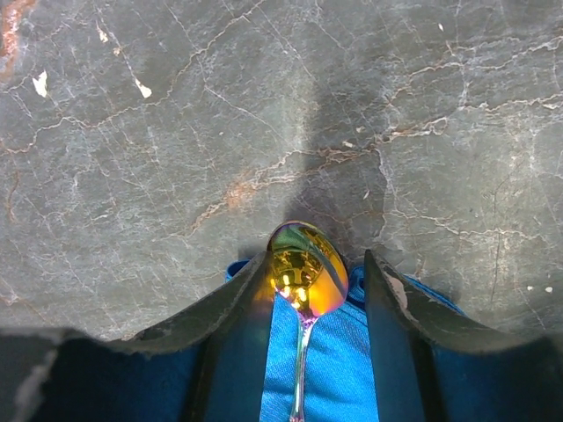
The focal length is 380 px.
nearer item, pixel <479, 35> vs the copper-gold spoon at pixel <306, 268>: pixel <479, 35>
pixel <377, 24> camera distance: 12.7 cm
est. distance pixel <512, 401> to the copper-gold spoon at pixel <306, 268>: 11.4 cm
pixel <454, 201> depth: 14.2 cm
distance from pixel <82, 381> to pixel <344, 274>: 12.8 cm
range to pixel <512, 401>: 3.8 cm
